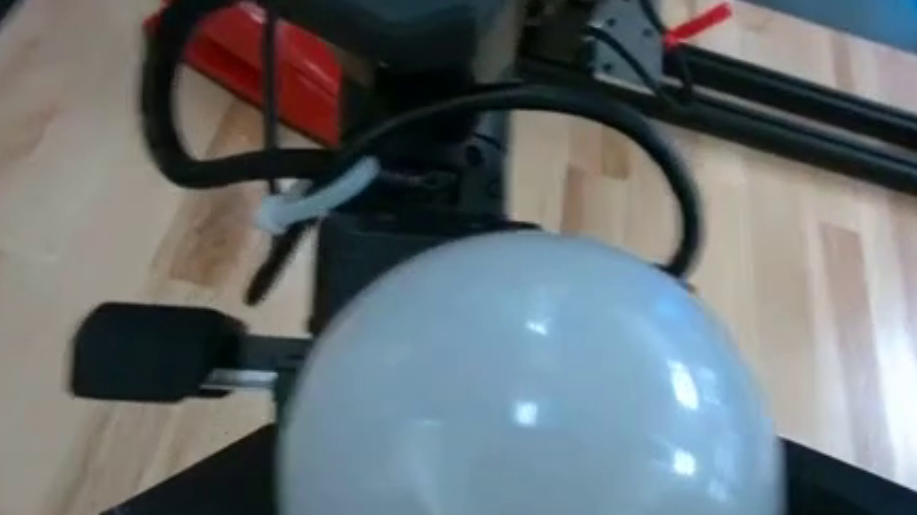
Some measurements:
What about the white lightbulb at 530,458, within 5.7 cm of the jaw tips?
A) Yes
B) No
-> A
